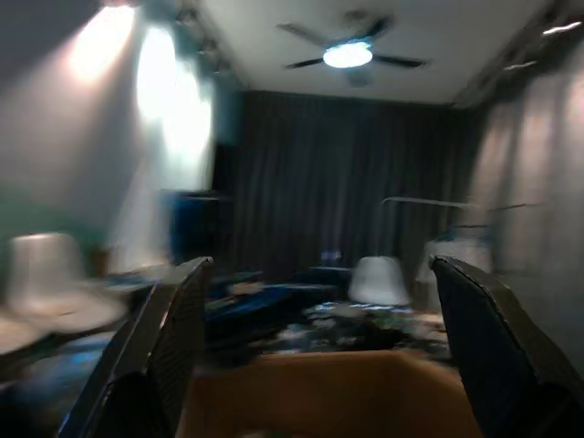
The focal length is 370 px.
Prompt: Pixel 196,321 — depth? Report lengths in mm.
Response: 87 mm

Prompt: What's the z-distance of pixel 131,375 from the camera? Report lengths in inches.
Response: 2.6 in

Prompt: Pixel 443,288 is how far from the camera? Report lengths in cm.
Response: 10.6 cm

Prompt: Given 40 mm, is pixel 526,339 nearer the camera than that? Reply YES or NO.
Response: NO

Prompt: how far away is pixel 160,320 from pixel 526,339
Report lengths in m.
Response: 0.072 m

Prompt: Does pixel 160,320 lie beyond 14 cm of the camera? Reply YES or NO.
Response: NO

